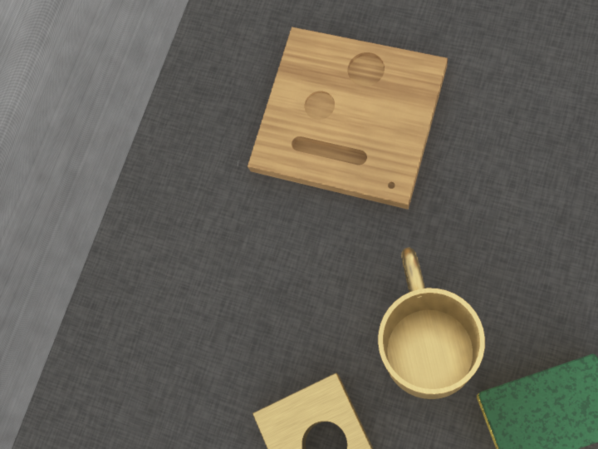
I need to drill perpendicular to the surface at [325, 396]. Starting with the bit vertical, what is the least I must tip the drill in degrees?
0
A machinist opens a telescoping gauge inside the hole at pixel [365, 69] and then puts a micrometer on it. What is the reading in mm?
30
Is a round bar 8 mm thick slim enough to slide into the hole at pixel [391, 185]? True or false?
false
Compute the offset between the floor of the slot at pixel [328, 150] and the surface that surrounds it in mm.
10
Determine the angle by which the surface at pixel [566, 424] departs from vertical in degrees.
90
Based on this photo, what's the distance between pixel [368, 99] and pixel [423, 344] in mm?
198
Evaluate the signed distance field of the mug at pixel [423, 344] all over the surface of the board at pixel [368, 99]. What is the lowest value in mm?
48
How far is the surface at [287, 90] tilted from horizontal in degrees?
0
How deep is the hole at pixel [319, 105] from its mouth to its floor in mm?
4
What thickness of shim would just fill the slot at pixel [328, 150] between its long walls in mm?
13
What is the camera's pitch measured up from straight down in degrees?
17
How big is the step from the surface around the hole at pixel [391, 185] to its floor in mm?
4
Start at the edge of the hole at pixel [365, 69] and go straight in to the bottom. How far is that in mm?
6
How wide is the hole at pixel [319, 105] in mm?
25
